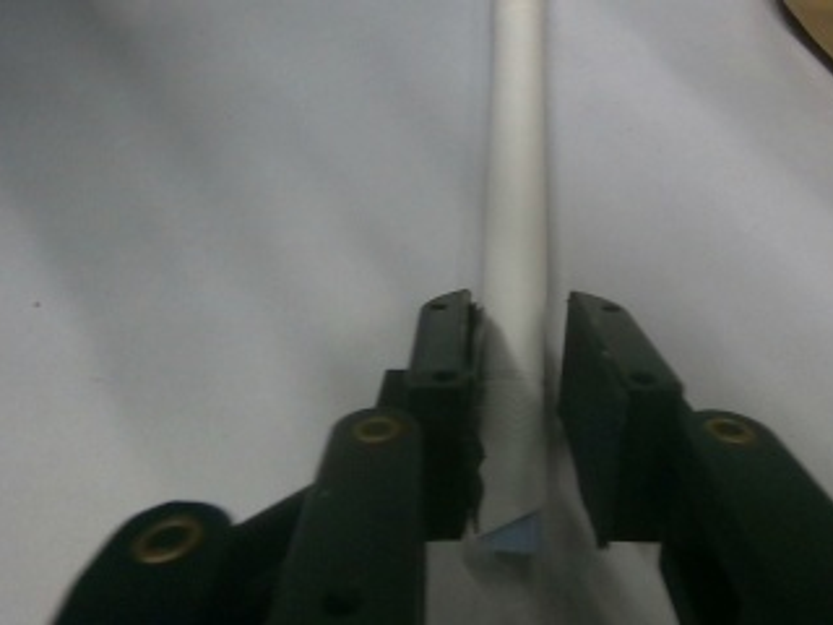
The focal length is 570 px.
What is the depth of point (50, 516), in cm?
10.1
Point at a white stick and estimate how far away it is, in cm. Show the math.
Pixel: (514, 266)
Edge pixels: (485, 275), (545, 276)
Size in the image = sqrt((545 - 485)^2 + (276 - 275)^2) = 60 px
Actual size ≈ 1.1 cm
Depth = focal length * actual size / size in the image = 570 * 1.1 / 60 = 10.4 cm
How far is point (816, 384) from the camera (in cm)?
11.1
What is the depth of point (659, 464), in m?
0.07
